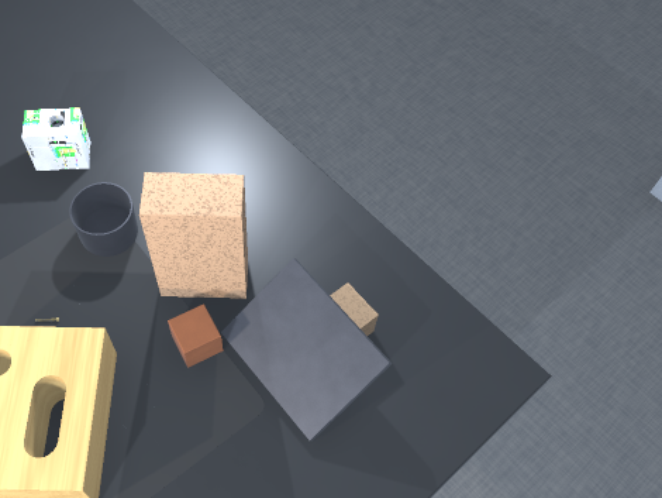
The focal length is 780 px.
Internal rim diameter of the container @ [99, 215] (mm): 69
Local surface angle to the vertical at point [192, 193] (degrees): 90
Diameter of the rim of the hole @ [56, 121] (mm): 20
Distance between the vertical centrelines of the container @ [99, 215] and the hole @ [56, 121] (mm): 131
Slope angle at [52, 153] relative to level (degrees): 90
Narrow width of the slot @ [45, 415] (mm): 33
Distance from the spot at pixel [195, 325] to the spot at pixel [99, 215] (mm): 215
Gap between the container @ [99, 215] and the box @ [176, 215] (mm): 45
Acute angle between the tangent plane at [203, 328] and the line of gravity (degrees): 90
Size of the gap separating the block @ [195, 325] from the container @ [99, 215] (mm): 126
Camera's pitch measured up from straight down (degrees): 30
